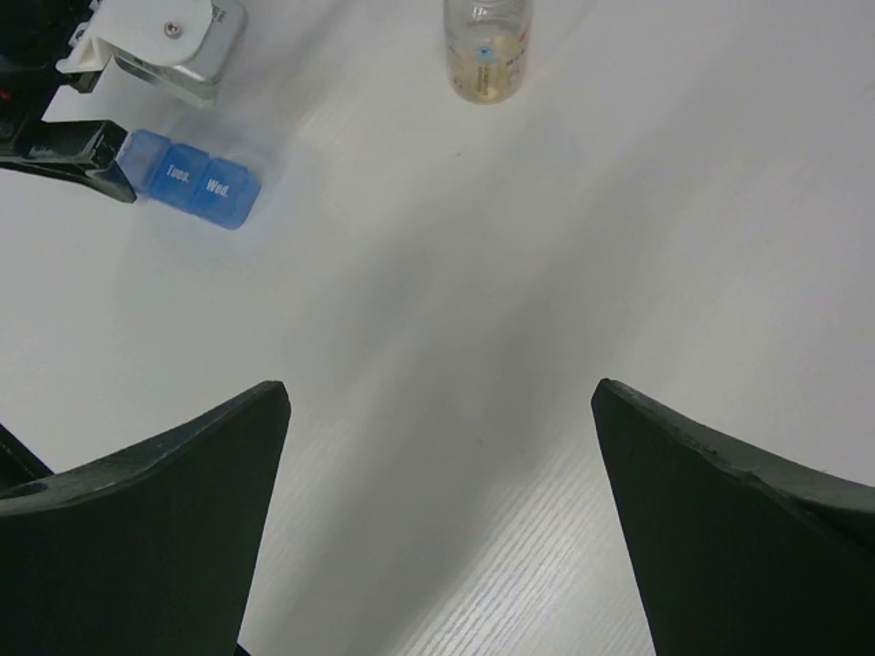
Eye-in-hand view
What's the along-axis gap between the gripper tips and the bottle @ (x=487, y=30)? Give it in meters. 0.229
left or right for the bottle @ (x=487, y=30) right
